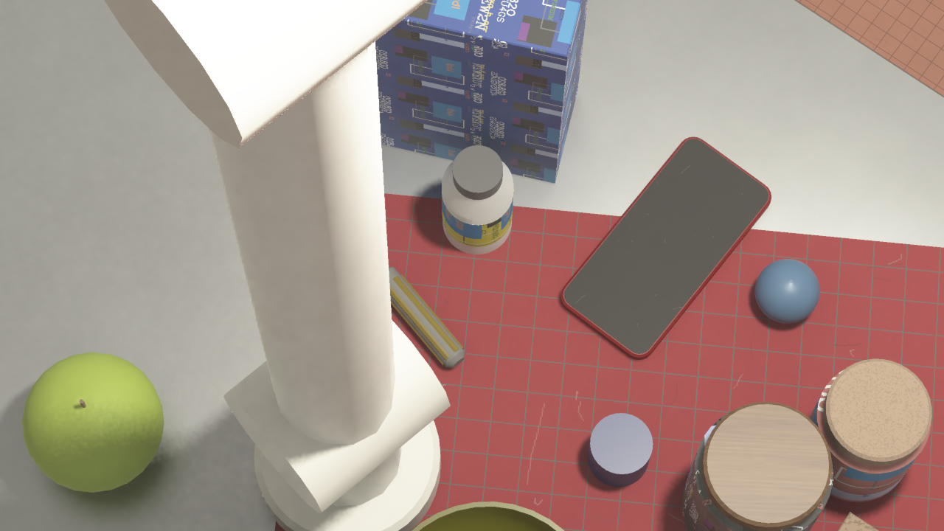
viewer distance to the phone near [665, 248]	5.2ft
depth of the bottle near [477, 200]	5.0ft
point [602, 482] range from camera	5.1ft
